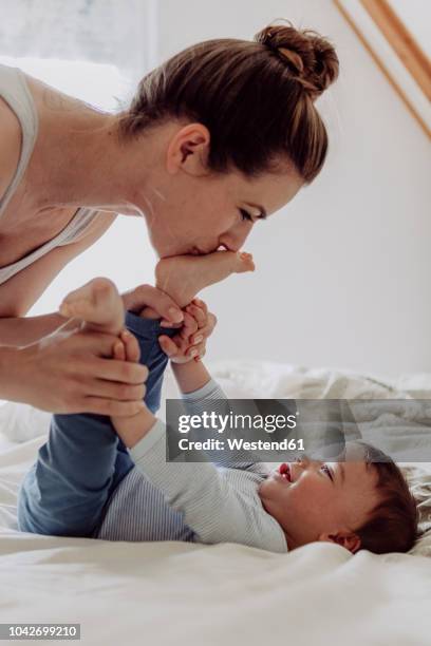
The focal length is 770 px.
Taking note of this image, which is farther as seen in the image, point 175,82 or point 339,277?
point 339,277

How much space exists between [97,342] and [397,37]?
74.7 inches

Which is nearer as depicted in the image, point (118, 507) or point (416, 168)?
point (118, 507)

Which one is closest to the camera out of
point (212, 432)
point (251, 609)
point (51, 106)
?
point (251, 609)

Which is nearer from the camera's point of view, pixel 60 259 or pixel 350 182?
pixel 60 259

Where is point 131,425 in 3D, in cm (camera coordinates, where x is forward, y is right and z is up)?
(105, -11, -14)

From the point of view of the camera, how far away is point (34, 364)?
2.93 feet

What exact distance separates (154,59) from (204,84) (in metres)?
1.94

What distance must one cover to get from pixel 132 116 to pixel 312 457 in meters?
0.64

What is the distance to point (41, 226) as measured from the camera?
4.09ft

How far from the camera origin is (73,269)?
2340 mm

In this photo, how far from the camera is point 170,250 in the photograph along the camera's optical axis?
3.64 feet

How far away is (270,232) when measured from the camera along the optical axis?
2.87 metres

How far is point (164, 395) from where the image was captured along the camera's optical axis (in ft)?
5.63

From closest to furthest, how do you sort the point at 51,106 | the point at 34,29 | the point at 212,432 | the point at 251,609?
the point at 251,609
the point at 51,106
the point at 212,432
the point at 34,29

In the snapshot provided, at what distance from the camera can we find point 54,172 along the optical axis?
3.52 feet

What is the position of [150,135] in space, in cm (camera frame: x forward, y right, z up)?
(101, -8, 24)

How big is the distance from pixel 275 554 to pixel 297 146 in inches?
22.3

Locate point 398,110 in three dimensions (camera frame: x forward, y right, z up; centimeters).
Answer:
(283, 67, 78)

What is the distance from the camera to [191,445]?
1.17 metres

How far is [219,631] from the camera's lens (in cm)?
85

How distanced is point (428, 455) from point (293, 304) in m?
1.44

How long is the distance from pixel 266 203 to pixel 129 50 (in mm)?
1980
